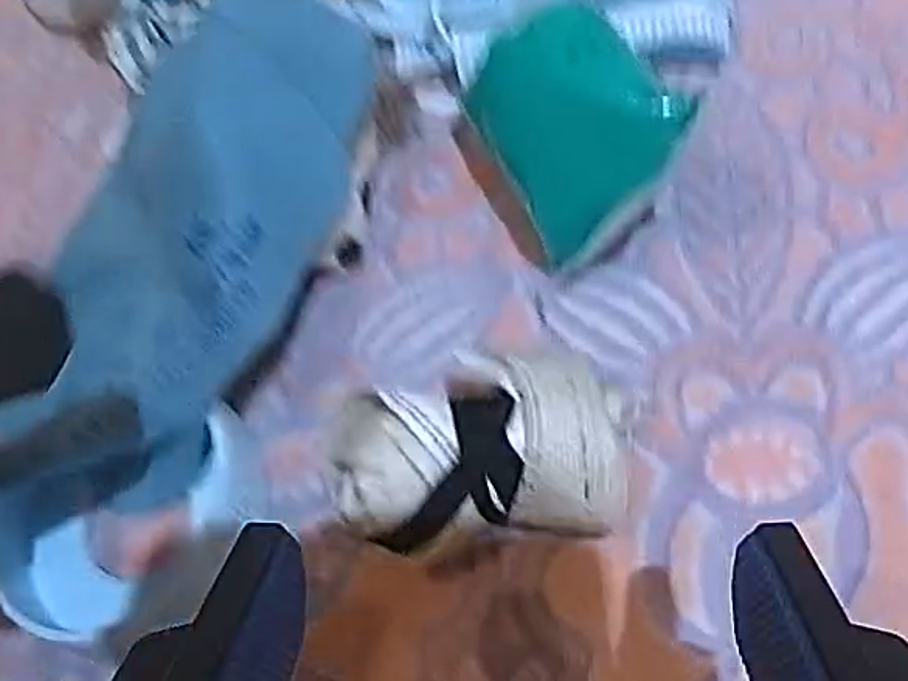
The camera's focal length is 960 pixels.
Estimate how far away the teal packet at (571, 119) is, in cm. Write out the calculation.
Actual size ~ 3.7 cm
Edge pixels: (511, 187), (632, 52)
Size in pixels = sqrt((632 - 511)**2 + (187 - 52)**2) = 181 px
Distance = focal length * actual size / size in pixels = 960 * 3.7 / 181 = 19.6 cm
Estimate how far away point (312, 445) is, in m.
0.20
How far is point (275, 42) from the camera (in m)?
0.19
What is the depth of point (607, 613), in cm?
16.7
